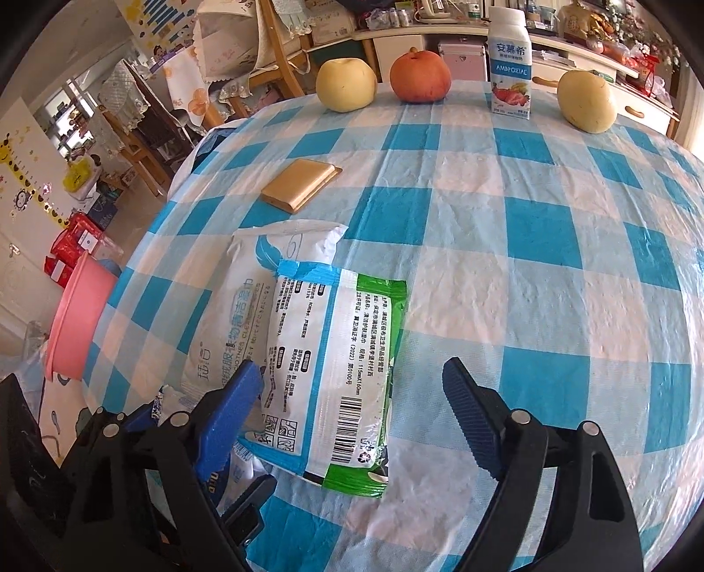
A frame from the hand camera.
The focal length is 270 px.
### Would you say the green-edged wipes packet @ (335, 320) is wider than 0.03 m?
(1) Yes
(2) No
1

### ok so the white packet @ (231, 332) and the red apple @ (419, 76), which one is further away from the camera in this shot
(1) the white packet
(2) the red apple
2

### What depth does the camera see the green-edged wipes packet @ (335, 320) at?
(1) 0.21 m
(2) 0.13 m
2

